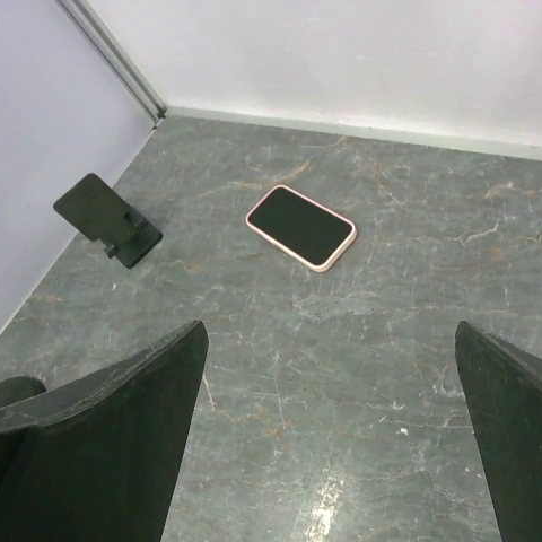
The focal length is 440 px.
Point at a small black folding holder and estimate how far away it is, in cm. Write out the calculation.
Pixel: (93, 208)
Edge pixels: (72, 189), (146, 254)
Size in pixels = √((146 - 72)² + (254 - 189)²) = 98 px
True size ≈ 12.6 cm
Distance = focal length · true size / size in pixels = 440 · 12.6 / 98 = 56.6 cm
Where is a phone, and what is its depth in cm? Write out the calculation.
Pixel: (304, 228)
Edge pixels: (285, 250), (316, 202)
Size in pixels = √((316 - 285)² + (250 - 202)²) = 57 px
True size ≈ 7.7 cm
Distance = focal length · true size / size in pixels = 440 · 7.7 / 57 = 59.4 cm
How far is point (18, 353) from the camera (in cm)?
61.7
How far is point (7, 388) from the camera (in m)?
0.57
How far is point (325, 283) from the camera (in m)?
0.52
